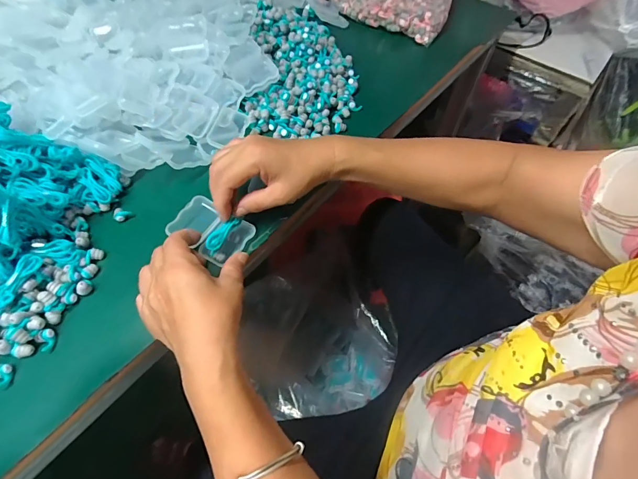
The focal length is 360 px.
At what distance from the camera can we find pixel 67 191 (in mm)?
383

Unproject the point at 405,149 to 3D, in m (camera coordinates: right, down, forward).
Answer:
(0.085, -0.089, 0.357)

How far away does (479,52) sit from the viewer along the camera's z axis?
1.990 ft

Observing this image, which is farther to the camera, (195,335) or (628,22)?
(628,22)

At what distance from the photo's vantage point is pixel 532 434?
8.99 inches

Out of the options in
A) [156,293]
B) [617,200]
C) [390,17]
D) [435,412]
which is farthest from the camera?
[390,17]

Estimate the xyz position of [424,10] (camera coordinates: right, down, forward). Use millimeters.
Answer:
(166, -362, 575)

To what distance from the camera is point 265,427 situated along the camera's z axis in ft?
0.83

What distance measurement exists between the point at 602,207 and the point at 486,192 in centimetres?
10.7

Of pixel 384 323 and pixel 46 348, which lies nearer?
pixel 46 348

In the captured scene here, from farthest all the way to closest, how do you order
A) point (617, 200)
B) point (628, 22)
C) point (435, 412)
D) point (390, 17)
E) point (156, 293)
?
1. point (628, 22)
2. point (390, 17)
3. point (435, 412)
4. point (156, 293)
5. point (617, 200)

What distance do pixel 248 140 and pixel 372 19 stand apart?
418 mm

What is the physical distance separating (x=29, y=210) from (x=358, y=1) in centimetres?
57.1

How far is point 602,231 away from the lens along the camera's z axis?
257 millimetres

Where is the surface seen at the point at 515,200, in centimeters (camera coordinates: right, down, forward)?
(18.5, -3.6, 34.1)

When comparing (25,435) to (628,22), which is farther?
(628,22)

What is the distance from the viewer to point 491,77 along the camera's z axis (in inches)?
30.70

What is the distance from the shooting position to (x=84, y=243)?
0.36 meters

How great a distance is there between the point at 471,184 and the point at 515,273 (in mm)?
571

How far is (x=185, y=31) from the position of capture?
1.562ft

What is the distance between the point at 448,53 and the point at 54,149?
0.59 meters

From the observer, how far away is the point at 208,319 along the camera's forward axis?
0.902ft

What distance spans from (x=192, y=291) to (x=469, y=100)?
790 millimetres
